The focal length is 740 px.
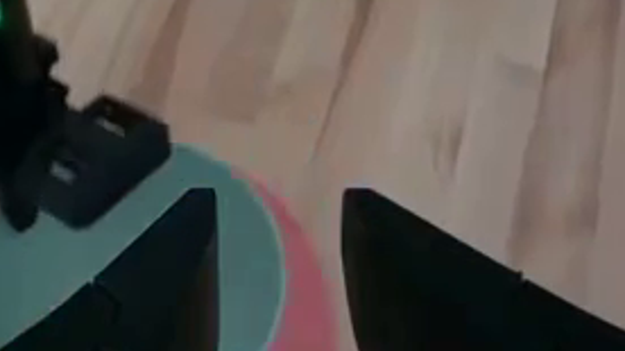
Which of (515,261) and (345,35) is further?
(345,35)

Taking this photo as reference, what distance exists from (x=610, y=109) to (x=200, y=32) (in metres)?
0.30

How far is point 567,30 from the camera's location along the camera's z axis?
56.6 centimetres

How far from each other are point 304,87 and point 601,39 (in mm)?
223

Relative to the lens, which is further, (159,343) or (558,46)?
(558,46)

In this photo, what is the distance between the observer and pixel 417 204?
501 mm

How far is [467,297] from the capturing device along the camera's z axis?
7.6cm

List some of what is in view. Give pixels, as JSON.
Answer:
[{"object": "bowl", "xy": [250, 275]}]

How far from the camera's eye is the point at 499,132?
52.7 centimetres

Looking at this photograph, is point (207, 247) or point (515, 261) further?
point (515, 261)

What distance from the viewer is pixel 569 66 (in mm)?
552

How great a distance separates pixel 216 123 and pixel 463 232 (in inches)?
7.12

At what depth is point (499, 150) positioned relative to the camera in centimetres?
52.1

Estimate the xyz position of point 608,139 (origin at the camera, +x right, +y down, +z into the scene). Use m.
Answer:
(0.199, -0.026, 0.529)

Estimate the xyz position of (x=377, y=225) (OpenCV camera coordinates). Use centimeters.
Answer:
(0.8, 0.6, 9.5)

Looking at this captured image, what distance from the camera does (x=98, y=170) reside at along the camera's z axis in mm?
271

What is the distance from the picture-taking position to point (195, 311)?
0.07 meters

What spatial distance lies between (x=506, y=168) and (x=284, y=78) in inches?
6.49
